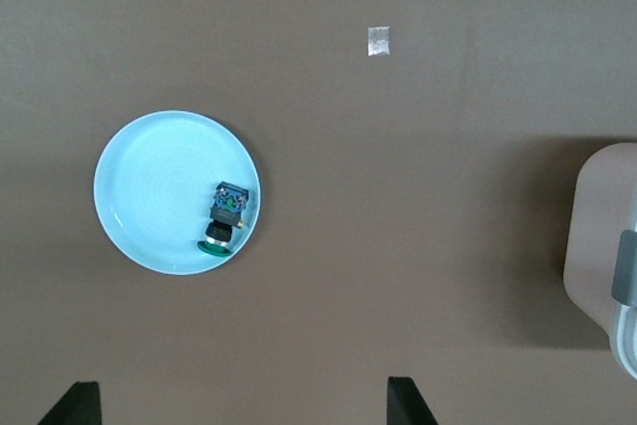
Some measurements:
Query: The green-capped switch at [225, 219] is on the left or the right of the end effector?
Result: left
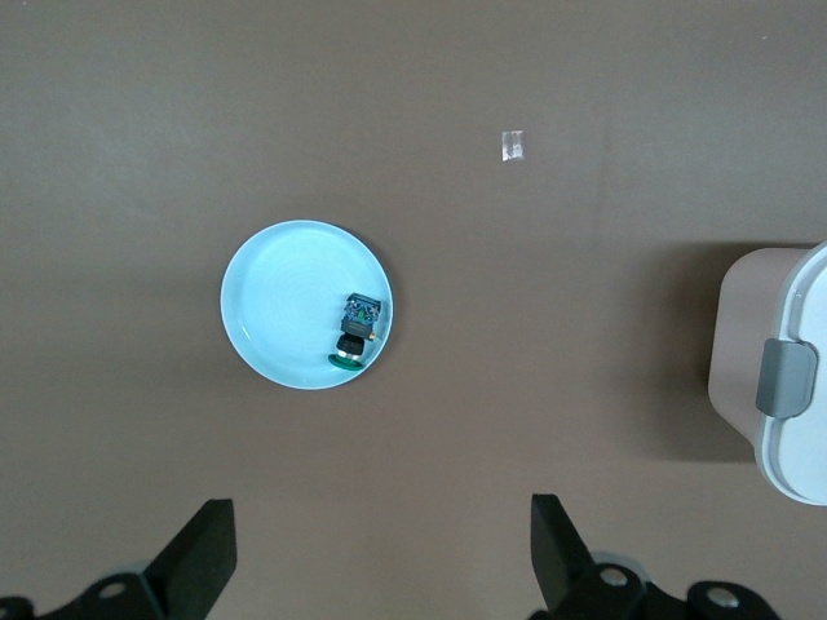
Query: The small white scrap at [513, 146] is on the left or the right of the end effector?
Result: right
